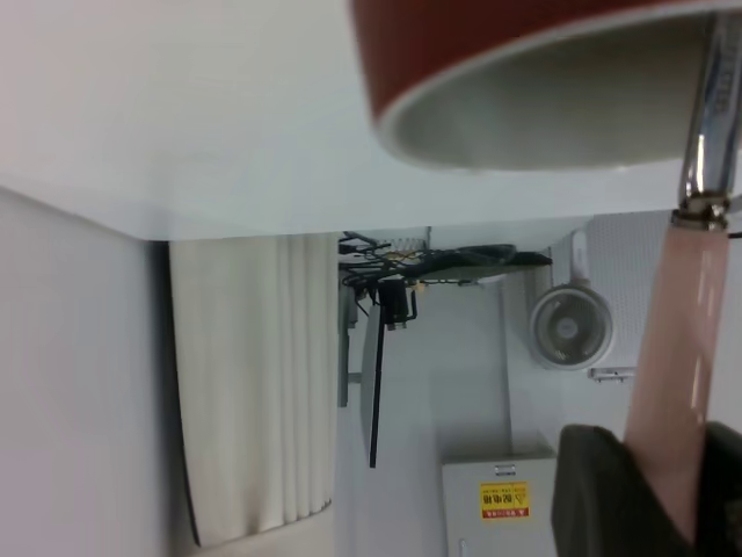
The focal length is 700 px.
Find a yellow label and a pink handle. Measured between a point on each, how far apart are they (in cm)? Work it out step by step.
Yellow label: pixel (503, 499), depth ≈ 238.4 cm
Pink handle: pixel (666, 428), depth ≈ 11.3 cm
Offset across the image ≈ 81.6 cm
Depth offset = 238.4 − 11.3 = 227.1 cm
Total distance = √(offset across the image² + depth offset²) = √(81.6² + 227.1²) = 241.3 cm
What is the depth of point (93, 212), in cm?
58.6
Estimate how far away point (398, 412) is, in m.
2.466
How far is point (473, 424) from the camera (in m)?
2.431
